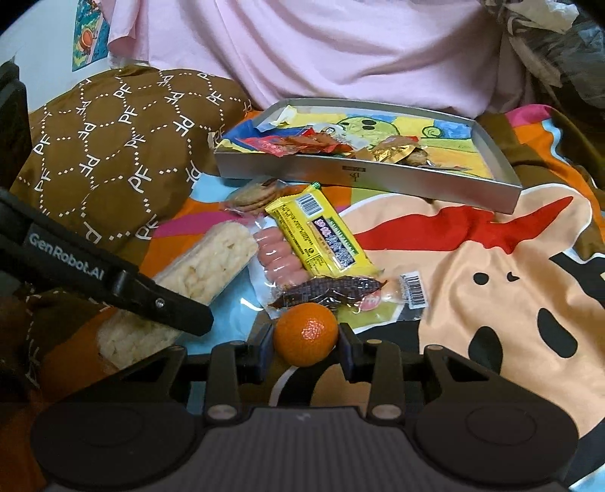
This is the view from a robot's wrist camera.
Along the camera's viewing axis, pixel x=211, y=181 is 33.5 centimeters out.
The distance from pixel x=254, y=33 to pixel x=211, y=181 is 34.1 centimeters.
Between pixel x=515, y=307 and pixel x=254, y=33, the nearer to the camera turns out to be pixel x=515, y=307.
The depth gap between pixel x=500, y=368 and the farther pixel x=397, y=173 is 10.3 centimeters.
Pixel x=228, y=219 is at a depth of 26.4 centimeters.
